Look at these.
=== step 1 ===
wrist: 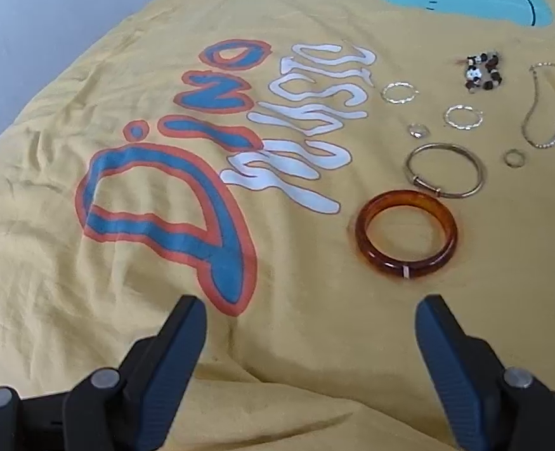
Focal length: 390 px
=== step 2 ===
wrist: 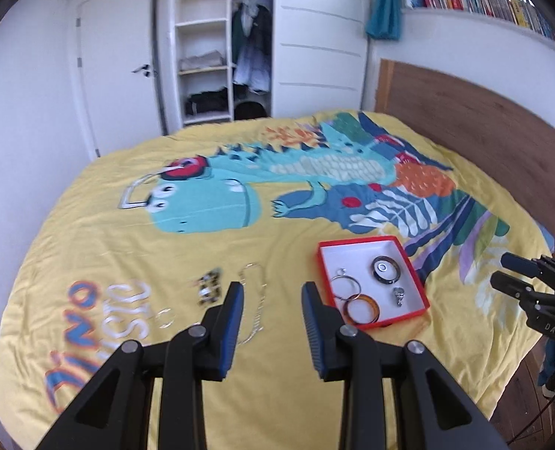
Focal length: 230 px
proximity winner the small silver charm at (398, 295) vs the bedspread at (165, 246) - the small silver charm
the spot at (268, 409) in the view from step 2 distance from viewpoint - 26.7 cm
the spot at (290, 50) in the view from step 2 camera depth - 121.3 cm
